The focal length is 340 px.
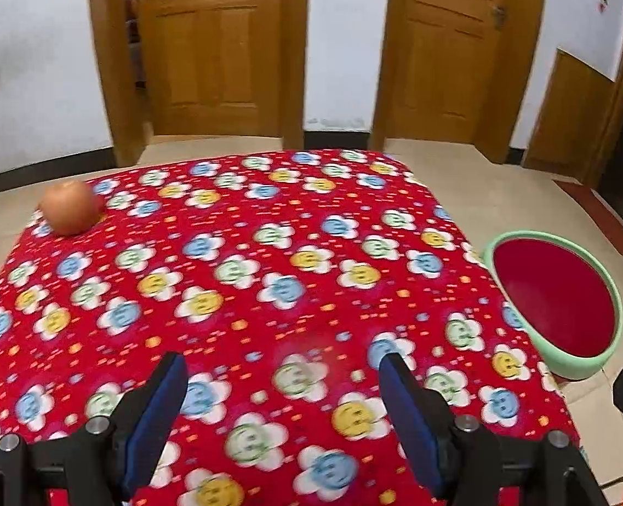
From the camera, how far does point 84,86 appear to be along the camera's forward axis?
1192 millimetres

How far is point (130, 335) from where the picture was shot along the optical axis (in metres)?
0.240

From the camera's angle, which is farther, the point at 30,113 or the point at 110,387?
the point at 30,113

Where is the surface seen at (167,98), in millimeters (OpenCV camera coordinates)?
(-799, -889, 1647)

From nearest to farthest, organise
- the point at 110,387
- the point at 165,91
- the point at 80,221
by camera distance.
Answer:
the point at 110,387
the point at 80,221
the point at 165,91

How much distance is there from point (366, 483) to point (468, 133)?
7.537 feet

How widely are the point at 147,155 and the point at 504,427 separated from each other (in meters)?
1.886

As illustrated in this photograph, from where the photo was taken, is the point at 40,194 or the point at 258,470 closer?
the point at 258,470

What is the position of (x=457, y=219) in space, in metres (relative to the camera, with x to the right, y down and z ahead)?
(0.643, -0.150, 1.380)

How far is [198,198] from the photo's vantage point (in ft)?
1.261

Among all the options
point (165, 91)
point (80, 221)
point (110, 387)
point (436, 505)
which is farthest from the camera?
point (165, 91)

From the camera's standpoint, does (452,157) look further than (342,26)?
Yes

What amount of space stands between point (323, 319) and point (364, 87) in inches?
59.90

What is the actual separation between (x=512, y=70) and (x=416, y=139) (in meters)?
0.799

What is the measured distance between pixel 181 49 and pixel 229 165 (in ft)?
4.947

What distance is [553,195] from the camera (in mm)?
1720

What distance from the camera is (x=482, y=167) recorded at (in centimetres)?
182.4

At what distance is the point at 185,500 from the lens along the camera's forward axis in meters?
0.153

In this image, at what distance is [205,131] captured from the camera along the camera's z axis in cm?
178.1

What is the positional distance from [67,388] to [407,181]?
1.511 ft

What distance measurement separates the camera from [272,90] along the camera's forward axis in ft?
5.291

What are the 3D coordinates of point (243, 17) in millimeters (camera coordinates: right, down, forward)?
(-313, -1174, 1351)

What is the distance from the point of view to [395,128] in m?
1.897
